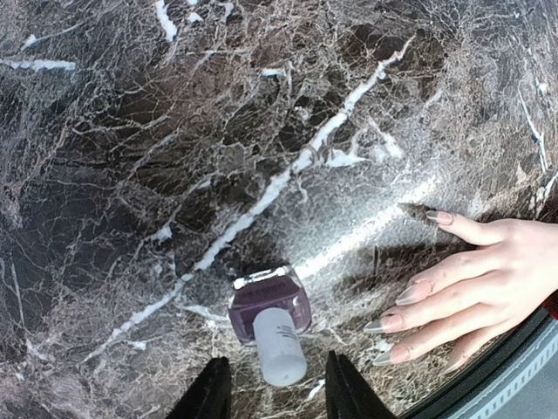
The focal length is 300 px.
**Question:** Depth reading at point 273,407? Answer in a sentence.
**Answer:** The camera depth at point 273,407 is 7 inches.

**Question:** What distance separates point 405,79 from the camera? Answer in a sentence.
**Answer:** Along the camera's viewing axis, point 405,79 is 6 inches out.

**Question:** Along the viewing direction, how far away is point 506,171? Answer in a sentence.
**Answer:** Point 506,171 has a depth from the camera of 6 inches.

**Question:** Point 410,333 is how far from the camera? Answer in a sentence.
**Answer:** The z-distance from the camera to point 410,333 is 7 inches.

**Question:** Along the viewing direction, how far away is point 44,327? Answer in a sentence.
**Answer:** The depth of point 44,327 is 6 inches.

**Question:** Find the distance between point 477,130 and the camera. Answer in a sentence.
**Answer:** The camera sees point 477,130 at a depth of 6 inches.

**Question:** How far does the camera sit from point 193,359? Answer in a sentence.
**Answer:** In this image, the depth of point 193,359 is roughly 6 inches.

